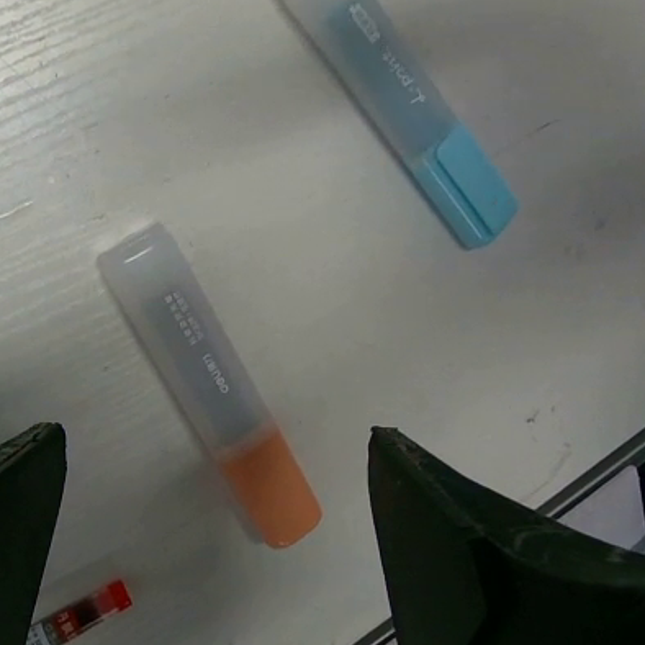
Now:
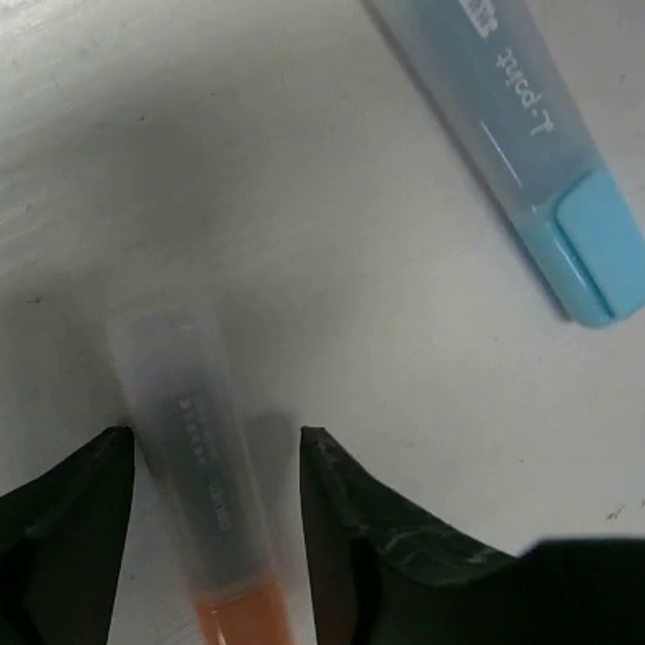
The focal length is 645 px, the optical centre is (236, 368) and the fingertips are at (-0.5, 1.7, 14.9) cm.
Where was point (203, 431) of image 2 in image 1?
[188, 318]
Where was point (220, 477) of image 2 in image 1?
[210, 351]
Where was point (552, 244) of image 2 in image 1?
[438, 184]
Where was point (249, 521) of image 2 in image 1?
[245, 386]
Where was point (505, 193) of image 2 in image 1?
[402, 148]
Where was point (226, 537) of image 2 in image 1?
[228, 399]
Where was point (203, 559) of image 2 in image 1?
[211, 420]
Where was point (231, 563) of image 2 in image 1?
[237, 420]
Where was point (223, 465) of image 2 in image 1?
[211, 343]
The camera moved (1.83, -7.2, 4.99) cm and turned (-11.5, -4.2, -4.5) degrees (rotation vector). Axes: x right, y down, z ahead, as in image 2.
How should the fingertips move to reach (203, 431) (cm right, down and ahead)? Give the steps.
In image 1: (188, 318)
Lens distortion: small
Without the rotation = (188, 318) rotated by (11.5, 4.2, 4.5) degrees = (244, 182)
Disparity in y = 182 - 431 = -249 px
Pixels from centre = 182 - 368 = -186 px
Depth = (focal length * move down - pixels from centre * move ahead) / disparity = (645 * (-7.2) - (-186) * 4.99) / (-249) = (-4644 - (-928.14)) / (-249) = -3715.86 / (-249) = 14.9 cm
Right of the camera = (x - centre x) * depth / focal length = (203 - 236) * 14.9 / 645 = -0.8 cm
Down from the camera = (y - centre y) * depth / focal length = (431 - 368) * 14.9 / 645 = 1.5 cm
Offset = (right, down, depth) - fingertips = (-0.8, 1.5, 14.9) - (-0.5, 1.7, 14.9) = (-0.3, -0.2, 0.0) cm
Would closing now pinch that exact spot? yes
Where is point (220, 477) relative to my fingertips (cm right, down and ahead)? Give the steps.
In image 1: (210, 351)
Lens distortion: small
Without the rotation = (210, 351) rotated by (11.5, 4.2, 4.5) degrees = (264, 219)
Disparity in y = 219 - 477 = -258 px
Pixels from centre = 219 - 368 = -149 px
Depth = (focal length * move down - pixels from centre * move ahead) / disparity = (645 * (-7.2) - (-149) * 4.99) / (-258) = (-4644 - (-743.51)) / (-258) = -3900.49 / (-258) = 15.1 cm
Right of the camera = (x - centre x) * depth / focal length = (220 - 236) * 15.1 / 645 = -0.4 cm
Down from the camera = (y - centre y) * depth / focal length = (477 - 368) * 15.1 / 645 = 2.6 cm
Offset = (right, down, depth) - fingertips = (-0.4, 2.6, 15.1) - (-0.5, 1.7, 14.9) = (0.1, 0.9, 0.2) cm
Would closing now pinch that exact spot? yes
